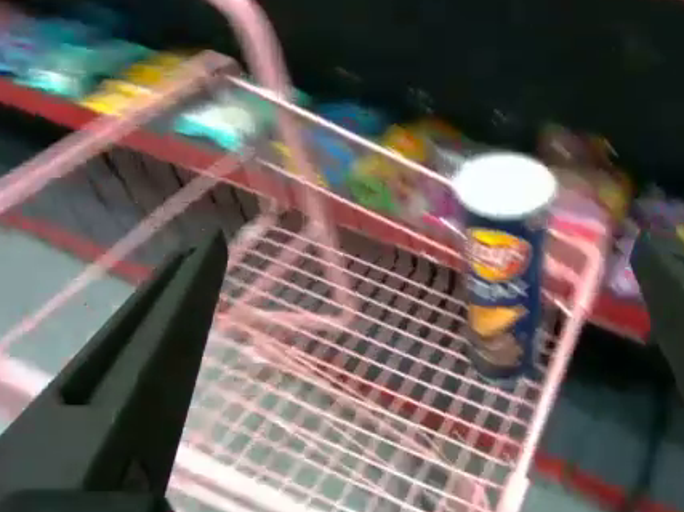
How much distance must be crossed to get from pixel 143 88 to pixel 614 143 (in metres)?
0.880

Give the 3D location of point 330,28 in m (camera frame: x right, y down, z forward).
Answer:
(-0.016, -0.415, 0.957)

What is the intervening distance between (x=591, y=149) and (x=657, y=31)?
0.207 m

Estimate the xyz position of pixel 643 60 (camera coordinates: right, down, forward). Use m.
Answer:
(0.435, -0.283, 0.705)

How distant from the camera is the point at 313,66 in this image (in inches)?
40.70

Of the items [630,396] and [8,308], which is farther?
[8,308]

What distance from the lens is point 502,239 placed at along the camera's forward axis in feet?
1.220

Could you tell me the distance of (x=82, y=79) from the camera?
1094mm

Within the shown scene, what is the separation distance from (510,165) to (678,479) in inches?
32.82

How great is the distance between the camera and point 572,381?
999 mm

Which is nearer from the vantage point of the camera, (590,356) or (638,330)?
(638,330)

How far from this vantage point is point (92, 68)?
1.118m

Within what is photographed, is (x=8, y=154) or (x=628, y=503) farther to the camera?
(x=8, y=154)

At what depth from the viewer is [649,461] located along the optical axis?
0.896 metres

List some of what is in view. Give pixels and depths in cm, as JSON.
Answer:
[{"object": "can", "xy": [503, 269], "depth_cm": 38.9}]

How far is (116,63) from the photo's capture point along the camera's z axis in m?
1.118

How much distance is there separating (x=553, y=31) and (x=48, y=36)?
1.069 m

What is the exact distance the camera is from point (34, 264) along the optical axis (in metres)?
1.535
